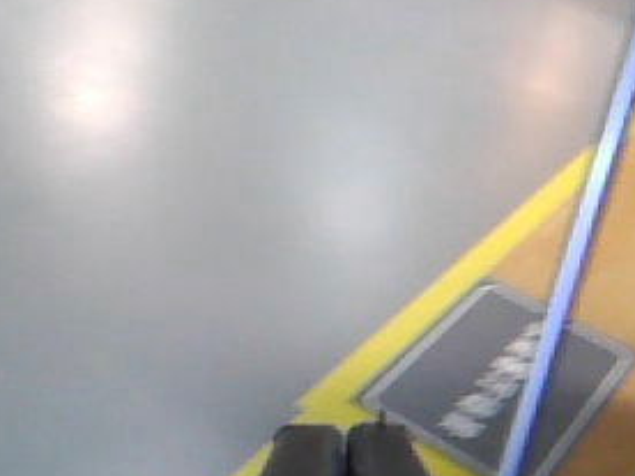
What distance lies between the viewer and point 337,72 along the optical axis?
2614 millimetres

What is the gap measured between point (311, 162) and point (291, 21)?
695 millimetres

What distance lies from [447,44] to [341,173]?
0.776m

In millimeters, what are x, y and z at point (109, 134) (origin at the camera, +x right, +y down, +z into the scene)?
(-397, -201, 2209)

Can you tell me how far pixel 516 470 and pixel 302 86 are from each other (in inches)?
59.52

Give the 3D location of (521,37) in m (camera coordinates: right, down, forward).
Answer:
(0.530, -0.522, 2.955)

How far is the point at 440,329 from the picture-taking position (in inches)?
72.26

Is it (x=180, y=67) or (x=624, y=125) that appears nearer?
(x=624, y=125)

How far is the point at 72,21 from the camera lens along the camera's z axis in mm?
2622

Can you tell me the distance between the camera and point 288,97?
2475 millimetres

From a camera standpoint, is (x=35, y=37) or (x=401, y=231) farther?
(x=35, y=37)

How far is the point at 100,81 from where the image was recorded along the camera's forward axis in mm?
2399

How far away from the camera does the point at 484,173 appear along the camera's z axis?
230.9 cm

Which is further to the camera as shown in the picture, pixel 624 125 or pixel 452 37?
pixel 452 37

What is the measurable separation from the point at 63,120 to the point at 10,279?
540 millimetres

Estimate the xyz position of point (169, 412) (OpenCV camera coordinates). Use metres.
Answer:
(-0.202, 0.238, 1.580)

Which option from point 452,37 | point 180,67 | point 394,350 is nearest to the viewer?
point 394,350

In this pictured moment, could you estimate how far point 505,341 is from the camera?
1.829m

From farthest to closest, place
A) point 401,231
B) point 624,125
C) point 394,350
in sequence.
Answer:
point 401,231, point 394,350, point 624,125

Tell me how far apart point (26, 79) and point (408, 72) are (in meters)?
0.870

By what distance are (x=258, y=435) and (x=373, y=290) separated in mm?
420

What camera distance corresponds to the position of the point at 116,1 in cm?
276.5

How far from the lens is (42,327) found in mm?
1694
